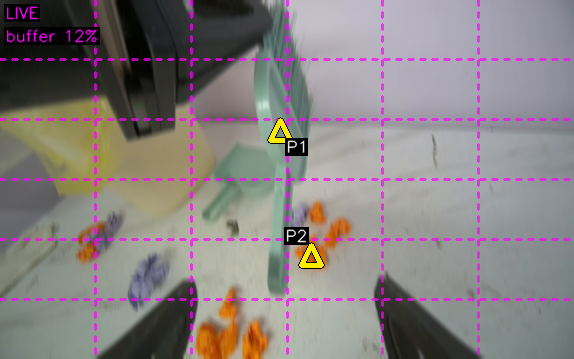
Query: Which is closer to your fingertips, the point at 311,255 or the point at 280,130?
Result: The point at 280,130.
